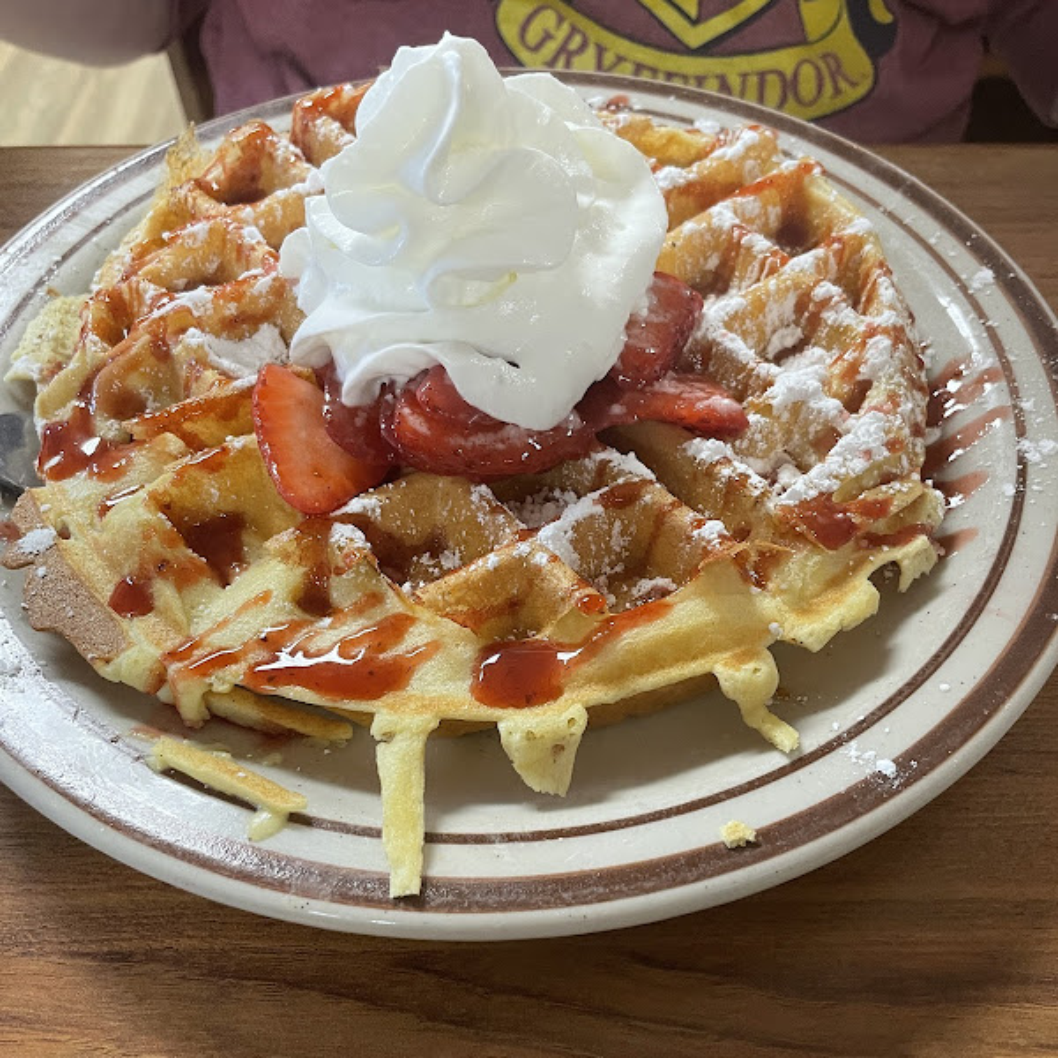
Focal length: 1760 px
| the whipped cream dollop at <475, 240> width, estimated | 3.0 inches |
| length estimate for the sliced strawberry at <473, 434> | 1.6 inches |
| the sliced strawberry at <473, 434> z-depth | 13.2 inches |
